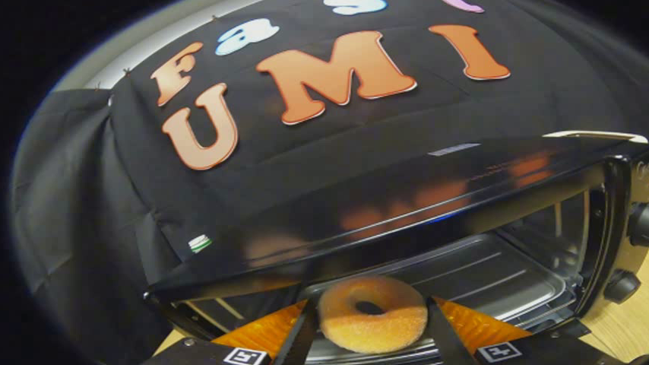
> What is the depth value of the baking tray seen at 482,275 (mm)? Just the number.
168
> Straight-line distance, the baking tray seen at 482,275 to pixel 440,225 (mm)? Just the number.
145
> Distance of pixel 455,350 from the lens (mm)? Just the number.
71
